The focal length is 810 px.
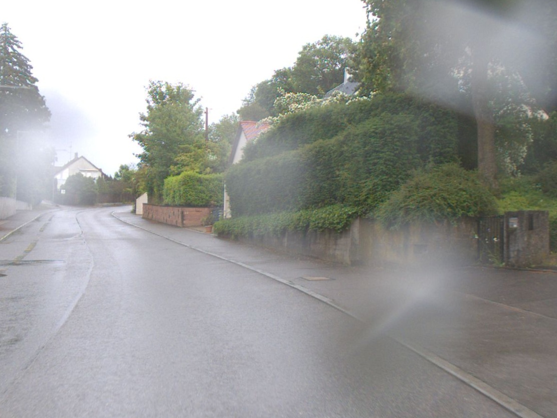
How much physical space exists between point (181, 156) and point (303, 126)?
27.0 meters

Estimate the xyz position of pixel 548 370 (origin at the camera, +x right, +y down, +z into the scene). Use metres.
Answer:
(2.34, 1.34, 7.19)

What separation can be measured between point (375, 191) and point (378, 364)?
42.3 feet

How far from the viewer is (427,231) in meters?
17.8

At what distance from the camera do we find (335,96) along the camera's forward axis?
32.6 meters

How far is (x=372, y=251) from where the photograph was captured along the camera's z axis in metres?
20.8

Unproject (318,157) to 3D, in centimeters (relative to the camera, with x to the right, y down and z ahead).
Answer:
(122, -150, 2480)

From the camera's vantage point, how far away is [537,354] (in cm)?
787

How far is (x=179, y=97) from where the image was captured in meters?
72.0

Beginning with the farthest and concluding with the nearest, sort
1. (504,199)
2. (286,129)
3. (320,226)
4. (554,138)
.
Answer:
(554,138) → (286,129) → (320,226) → (504,199)

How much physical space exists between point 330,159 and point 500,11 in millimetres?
6129

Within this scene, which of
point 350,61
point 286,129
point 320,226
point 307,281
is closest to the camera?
point 307,281

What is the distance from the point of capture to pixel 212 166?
56809 millimetres

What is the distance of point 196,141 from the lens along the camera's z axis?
64668mm

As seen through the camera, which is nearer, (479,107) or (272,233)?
(479,107)

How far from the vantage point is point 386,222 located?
19.5 metres

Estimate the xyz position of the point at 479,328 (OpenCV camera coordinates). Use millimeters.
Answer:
(2302, 1308, 9446)

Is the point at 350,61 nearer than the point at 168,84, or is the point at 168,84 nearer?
the point at 350,61

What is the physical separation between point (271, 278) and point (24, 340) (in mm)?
7828

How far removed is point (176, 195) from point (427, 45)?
122 ft

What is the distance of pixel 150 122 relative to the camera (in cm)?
6675

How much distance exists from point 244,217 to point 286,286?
60.7 ft

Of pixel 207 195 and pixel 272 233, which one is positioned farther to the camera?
pixel 207 195
